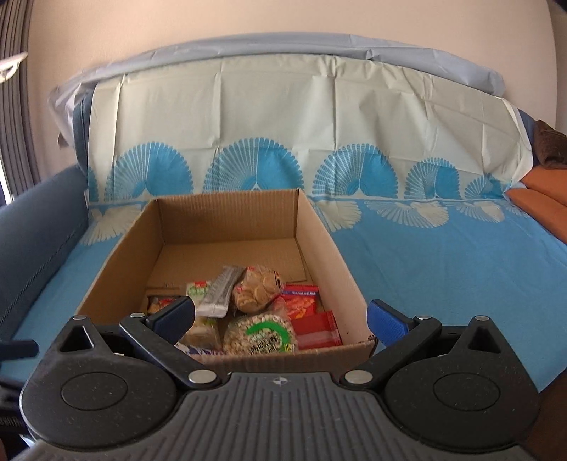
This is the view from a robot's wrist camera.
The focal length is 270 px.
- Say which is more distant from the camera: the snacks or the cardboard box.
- The cardboard box.
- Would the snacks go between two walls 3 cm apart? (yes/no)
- No.
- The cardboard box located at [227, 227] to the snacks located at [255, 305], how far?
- Approximately 21.6 cm.
